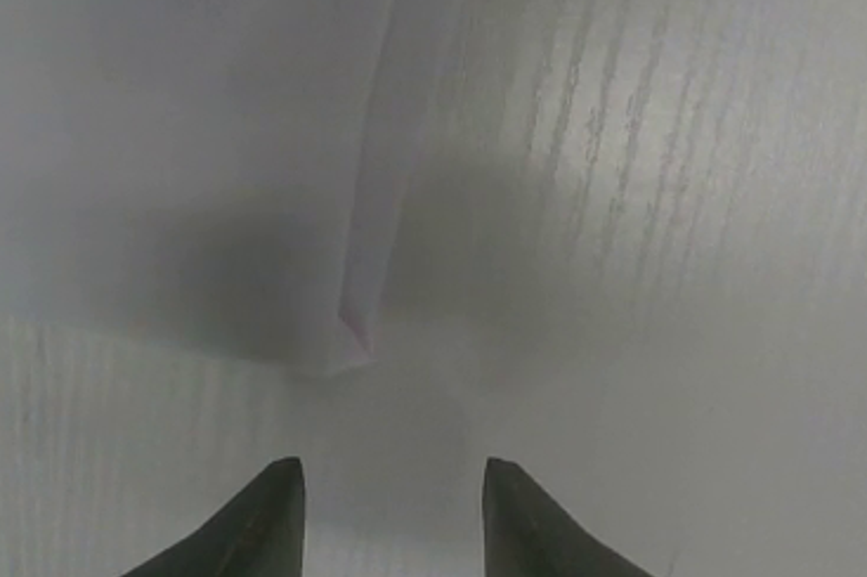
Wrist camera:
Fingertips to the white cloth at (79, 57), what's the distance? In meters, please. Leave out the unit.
0.090
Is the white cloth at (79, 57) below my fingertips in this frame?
no
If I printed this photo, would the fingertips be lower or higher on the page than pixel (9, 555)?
higher
